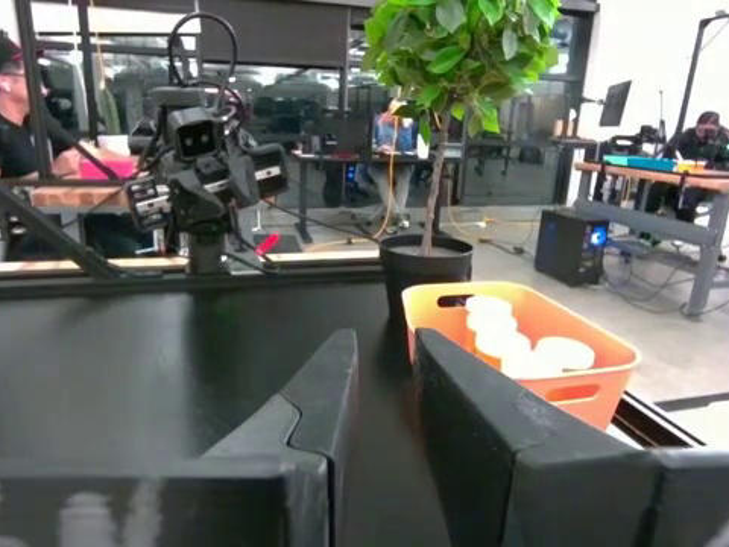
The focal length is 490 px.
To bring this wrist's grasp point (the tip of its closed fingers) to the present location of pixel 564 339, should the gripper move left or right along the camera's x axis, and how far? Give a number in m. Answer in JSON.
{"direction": "right", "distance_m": 0.165}

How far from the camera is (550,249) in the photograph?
3.527 metres

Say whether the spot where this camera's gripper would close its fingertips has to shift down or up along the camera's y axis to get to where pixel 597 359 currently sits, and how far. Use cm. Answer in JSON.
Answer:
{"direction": "down", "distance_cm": 5.5}

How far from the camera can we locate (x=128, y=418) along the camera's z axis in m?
0.405

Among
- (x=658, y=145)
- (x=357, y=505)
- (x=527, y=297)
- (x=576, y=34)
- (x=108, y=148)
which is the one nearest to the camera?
(x=357, y=505)

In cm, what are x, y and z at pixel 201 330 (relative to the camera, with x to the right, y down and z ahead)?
(-19.3, 6.7, 57.9)

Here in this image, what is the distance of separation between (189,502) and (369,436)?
382mm

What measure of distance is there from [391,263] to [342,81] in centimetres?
425.4

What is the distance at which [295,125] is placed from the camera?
4.497 metres

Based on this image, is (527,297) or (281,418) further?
(527,297)

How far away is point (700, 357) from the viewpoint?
7.792 feet

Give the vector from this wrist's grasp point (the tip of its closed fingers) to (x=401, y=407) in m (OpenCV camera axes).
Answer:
(0.026, 0.101, 0.329)

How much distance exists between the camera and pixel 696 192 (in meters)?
2.948

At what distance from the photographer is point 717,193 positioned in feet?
9.204

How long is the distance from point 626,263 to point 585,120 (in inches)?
52.48

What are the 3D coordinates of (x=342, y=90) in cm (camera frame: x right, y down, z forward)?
(-20.3, -166.3, 446.5)

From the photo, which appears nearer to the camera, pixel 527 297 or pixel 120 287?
pixel 527 297

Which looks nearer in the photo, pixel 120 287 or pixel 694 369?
pixel 120 287

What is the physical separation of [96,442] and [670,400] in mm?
2187

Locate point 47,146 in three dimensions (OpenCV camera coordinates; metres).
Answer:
(-1.051, -0.421, 1.587)

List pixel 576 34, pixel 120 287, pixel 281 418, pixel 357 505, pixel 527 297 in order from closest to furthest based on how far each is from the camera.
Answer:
pixel 281 418, pixel 357 505, pixel 527 297, pixel 120 287, pixel 576 34

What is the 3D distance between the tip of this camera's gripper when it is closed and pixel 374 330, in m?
0.498

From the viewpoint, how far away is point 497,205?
513.1cm

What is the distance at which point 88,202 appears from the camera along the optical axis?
1.558 m

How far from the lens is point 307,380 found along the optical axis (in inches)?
3.12

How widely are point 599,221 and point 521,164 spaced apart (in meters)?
1.870

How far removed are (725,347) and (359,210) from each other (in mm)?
2894
